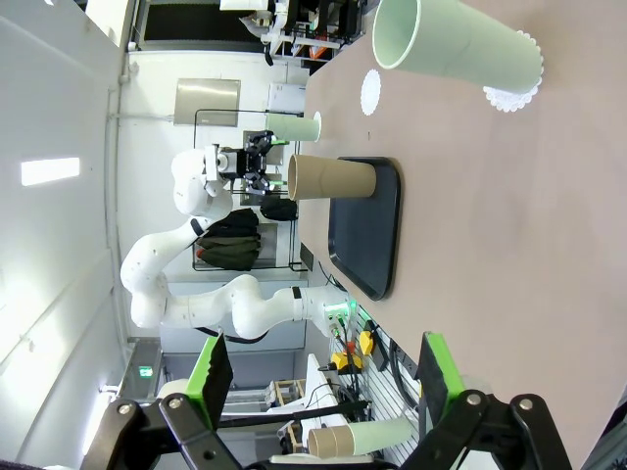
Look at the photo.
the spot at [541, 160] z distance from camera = 1.0ft
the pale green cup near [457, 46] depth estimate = 0.8ft
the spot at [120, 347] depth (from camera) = 13.9ft
